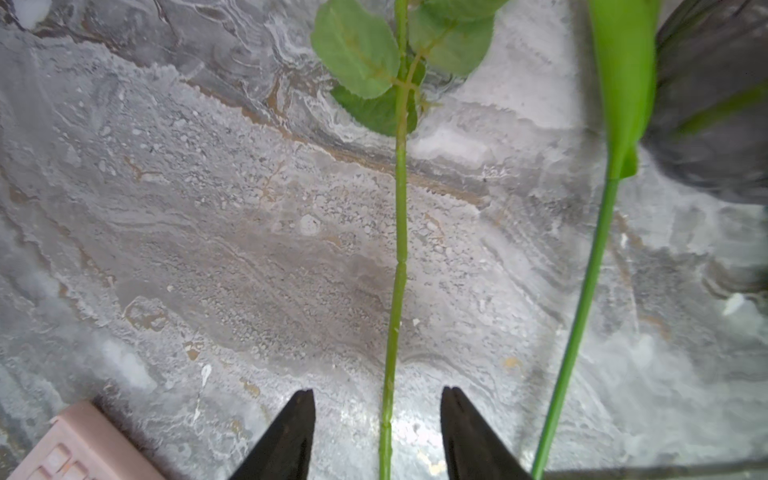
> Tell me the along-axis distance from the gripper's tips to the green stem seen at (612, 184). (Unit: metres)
0.056
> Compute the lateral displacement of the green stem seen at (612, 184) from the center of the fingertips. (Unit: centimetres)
right by 10.5
